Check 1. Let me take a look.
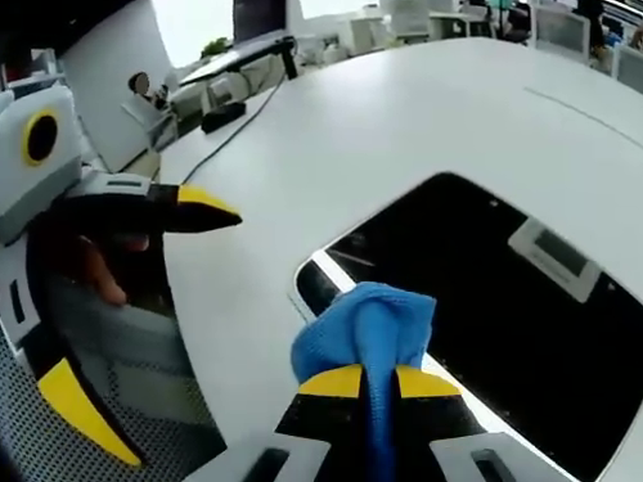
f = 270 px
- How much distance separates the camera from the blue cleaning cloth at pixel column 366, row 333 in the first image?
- 11.7 centimeters
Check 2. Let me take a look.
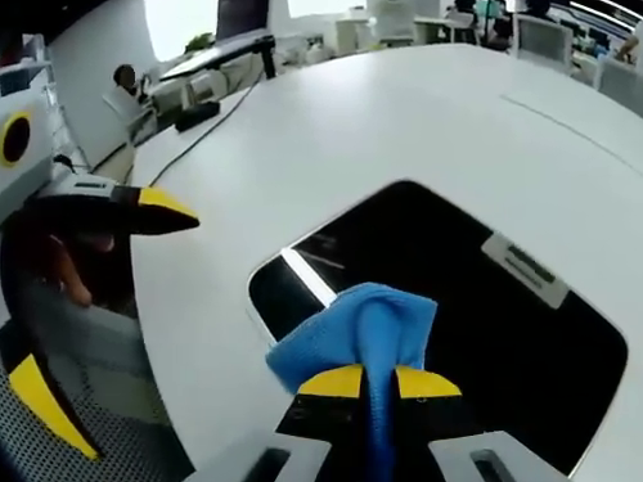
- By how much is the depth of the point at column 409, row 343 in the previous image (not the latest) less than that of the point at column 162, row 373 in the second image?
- 3.3 centimeters
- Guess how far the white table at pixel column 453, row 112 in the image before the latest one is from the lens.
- 29.1 centimeters
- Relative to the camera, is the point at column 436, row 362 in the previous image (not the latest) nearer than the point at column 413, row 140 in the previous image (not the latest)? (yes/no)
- yes
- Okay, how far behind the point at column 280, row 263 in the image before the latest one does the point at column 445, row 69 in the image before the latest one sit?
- 23.4 centimeters
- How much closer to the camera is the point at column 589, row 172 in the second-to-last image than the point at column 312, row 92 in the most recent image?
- 27.3 centimeters
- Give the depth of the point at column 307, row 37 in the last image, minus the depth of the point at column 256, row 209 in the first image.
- 358.4 centimeters
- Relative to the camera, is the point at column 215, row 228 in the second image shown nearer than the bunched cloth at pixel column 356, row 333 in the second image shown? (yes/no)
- no
